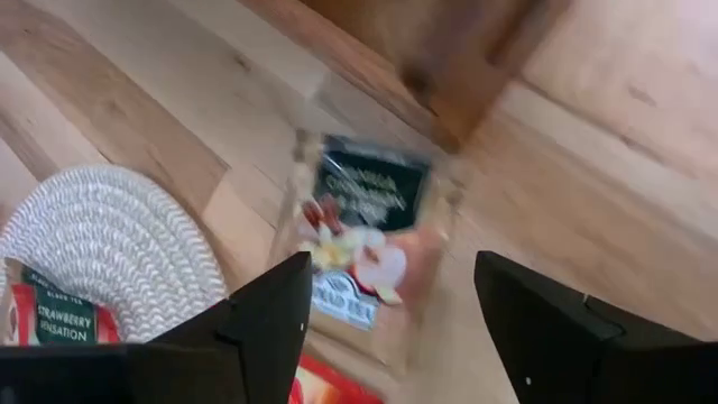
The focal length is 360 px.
To line up with the beige tea sachet located at (361, 253), the gripper must shift left.
The beige tea sachet located at (361, 253) is at a depth of 14 cm.
